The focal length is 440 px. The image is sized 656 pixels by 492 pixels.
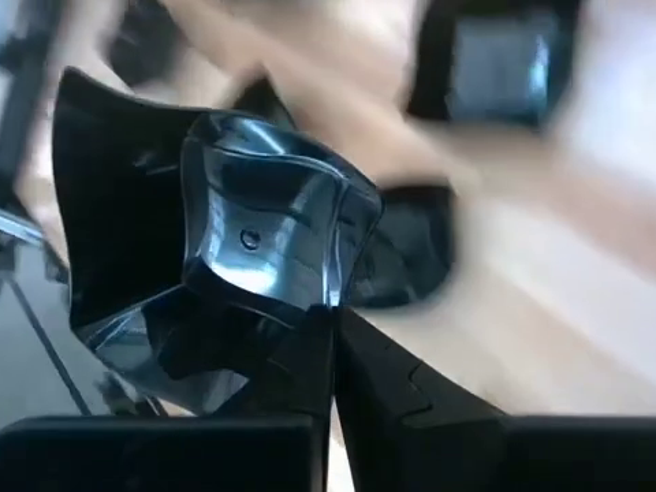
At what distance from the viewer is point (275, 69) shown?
1.256ft

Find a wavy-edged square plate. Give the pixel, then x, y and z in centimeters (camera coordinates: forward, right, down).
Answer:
(263, 233), at (11.4, -1.7, -0.3)

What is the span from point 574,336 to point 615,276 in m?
0.040

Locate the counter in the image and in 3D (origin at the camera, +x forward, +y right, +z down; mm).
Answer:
[617, 205], at (261, 158, -22)

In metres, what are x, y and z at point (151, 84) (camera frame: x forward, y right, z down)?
(0.465, -0.193, -0.177)

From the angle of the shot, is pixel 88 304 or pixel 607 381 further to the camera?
pixel 607 381

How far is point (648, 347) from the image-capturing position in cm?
25.4

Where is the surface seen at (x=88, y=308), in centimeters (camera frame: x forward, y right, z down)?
(12.0, -6.9, 1.8)

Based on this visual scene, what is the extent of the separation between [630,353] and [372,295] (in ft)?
0.482

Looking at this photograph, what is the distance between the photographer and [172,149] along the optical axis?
0.115m

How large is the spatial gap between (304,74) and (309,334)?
0.323 metres

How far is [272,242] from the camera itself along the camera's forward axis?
0.373ft

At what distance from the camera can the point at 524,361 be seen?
0.283 meters

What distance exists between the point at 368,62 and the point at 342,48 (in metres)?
0.028

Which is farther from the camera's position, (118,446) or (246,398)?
(246,398)

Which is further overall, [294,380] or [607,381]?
[607,381]

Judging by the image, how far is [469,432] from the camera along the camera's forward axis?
0.043 m

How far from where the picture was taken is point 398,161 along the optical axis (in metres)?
0.325

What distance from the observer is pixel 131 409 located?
44.4 cm
